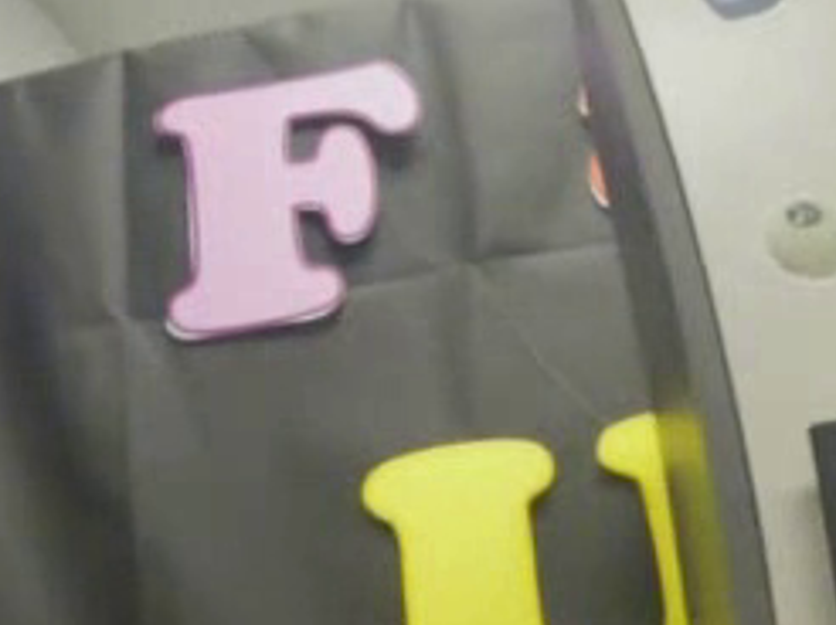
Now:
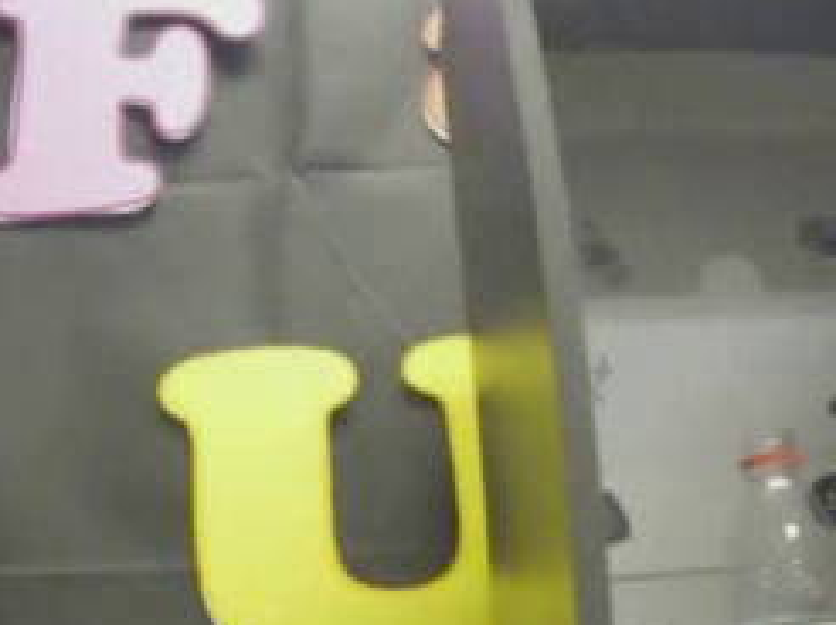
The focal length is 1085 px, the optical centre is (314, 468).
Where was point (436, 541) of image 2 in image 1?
[641, 619]
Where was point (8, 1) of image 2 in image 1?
[170, 115]
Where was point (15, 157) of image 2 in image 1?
[199, 273]
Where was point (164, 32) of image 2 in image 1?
[326, 132]
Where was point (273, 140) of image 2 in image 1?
[445, 232]
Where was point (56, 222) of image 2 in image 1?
[247, 334]
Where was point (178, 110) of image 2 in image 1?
[350, 211]
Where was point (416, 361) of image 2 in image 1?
[609, 442]
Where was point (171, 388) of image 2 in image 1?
[374, 489]
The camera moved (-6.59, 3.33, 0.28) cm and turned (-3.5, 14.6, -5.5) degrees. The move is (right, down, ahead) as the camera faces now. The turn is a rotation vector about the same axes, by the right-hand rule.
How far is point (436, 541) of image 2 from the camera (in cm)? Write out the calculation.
Match in image 1: (641, 619)
Lens distortion: too large to triangulate
Estimated depth ≈ 92.1 cm
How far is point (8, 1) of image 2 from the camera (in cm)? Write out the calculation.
Match in image 1: (170, 115)
Lens distortion: too large to triangulate
Estimated depth ≈ 108.1 cm
